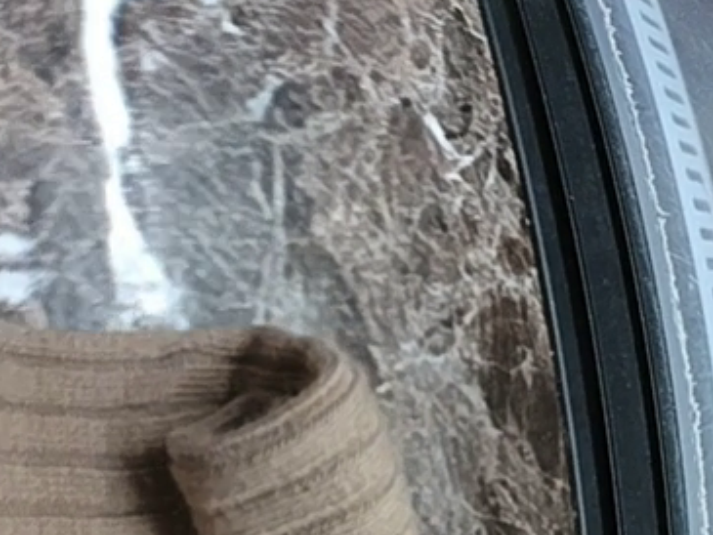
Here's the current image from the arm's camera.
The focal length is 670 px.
Camera-to-surface at <569, 245> range? Measure in mm.
Roughly 164 millimetres.
What is the distance between the surface at <510, 264> and the surface at <569, 245>, measured point to point? Measure in mm.
Roughly 27 millimetres.
Does the surface at <510, 264> sit beyond the 100 millimetres mark from the camera?
Yep.
The surface at <268, 221> is how far from the camera? Measure in mm.
Roughly 109 millimetres.
